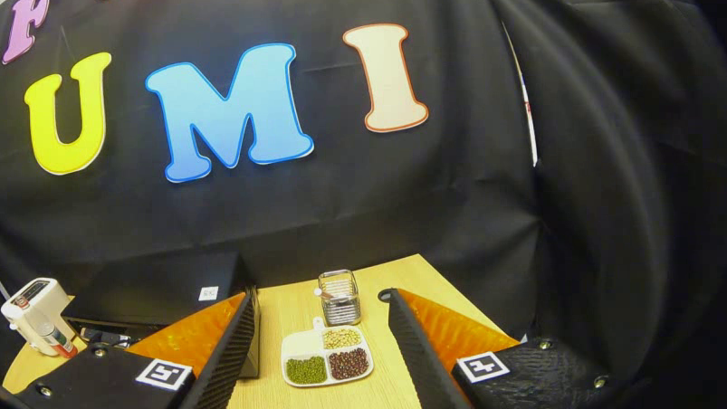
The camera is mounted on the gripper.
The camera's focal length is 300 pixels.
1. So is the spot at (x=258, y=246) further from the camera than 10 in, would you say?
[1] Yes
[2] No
[1]
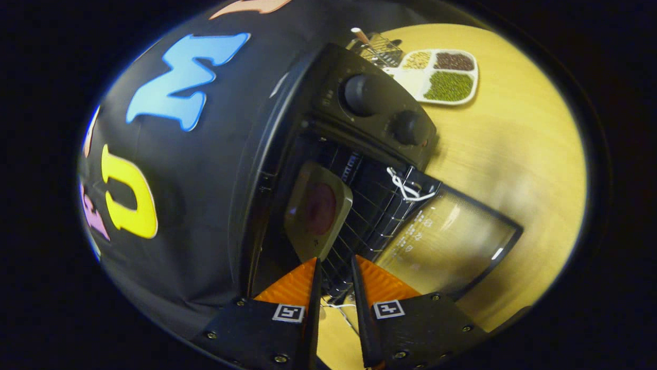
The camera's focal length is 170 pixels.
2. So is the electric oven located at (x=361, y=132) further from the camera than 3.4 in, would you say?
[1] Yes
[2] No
[1]
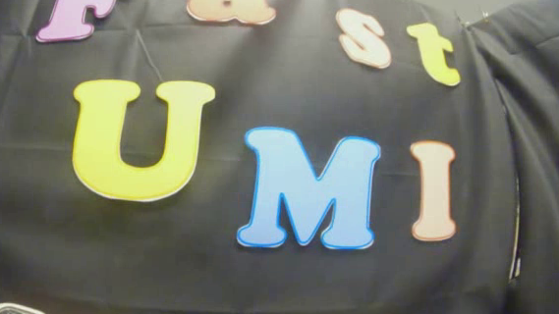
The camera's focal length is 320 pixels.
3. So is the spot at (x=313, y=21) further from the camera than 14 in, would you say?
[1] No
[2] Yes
[2]
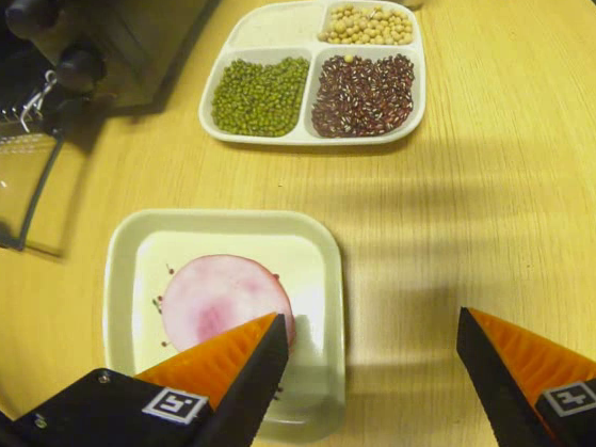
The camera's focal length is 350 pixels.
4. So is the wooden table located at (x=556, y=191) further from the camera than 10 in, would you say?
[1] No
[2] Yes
[1]
